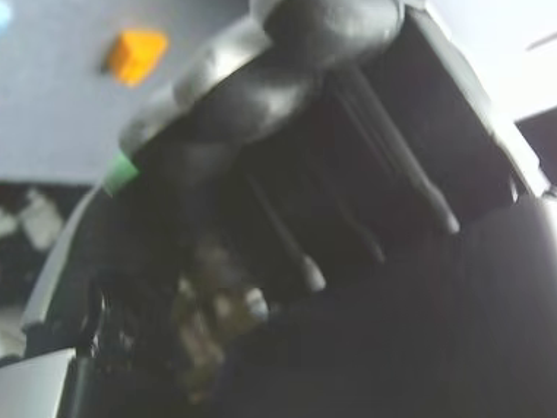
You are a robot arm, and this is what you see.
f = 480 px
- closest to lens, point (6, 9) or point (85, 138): point (6, 9)
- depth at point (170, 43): 365mm
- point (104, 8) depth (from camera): 302mm
